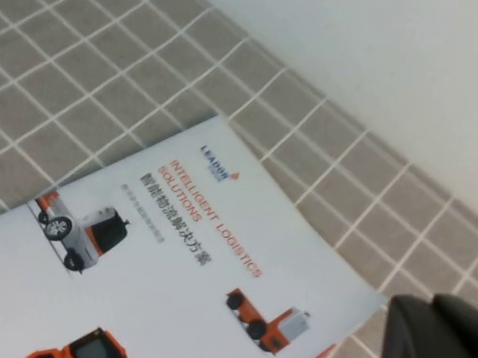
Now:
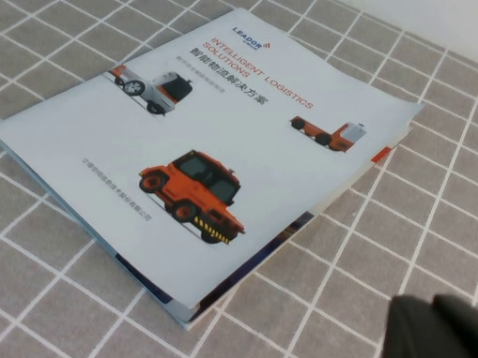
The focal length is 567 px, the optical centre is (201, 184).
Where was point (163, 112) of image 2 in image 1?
[81, 268]
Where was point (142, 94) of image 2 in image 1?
[64, 238]
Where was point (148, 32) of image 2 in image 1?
[104, 139]
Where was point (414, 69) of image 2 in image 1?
[403, 222]
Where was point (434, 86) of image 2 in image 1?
[420, 249]
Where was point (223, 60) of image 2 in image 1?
[175, 194]
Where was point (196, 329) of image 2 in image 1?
out of view
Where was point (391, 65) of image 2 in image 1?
[378, 212]
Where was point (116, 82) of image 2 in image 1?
[40, 219]
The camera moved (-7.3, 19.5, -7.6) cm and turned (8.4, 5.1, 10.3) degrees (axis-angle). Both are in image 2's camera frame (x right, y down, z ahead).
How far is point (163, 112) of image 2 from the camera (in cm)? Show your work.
Match in image 1: (81, 268)
Lens distortion: small
Without the rotation = (81, 268) rotated by (-8.4, -5.1, -10.3) degrees = (48, 384)
Shift in y = 384 - 112 = 272 px
Pixels from centre = 384 - 184 = 200 px
Depth = (focal length * move down - pixels from centre * move ahead) / shift = (567 * 19.5 - 200 * (-7.6)) / 272 = (11056.5 - (-1520)) / 272 = 12576.5 / 272 = 46.2 cm
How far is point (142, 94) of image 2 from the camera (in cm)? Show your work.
Match in image 1: (64, 238)
Lens distortion: small
Without the rotation = (64, 238) rotated by (-8.4, -5.1, -10.3) degrees = (25, 356)
Shift in y = 356 - 94 = 262 px
Pixels from centre = 356 - 184 = 172 px
Depth = (focal length * move down - pixels from centre * move ahead) / shift = (567 * 19.5 - 172 * (-7.6)) / 262 = (11056.5 - (-1307.2)) / 262 = 12363.7 / 262 = 47.2 cm
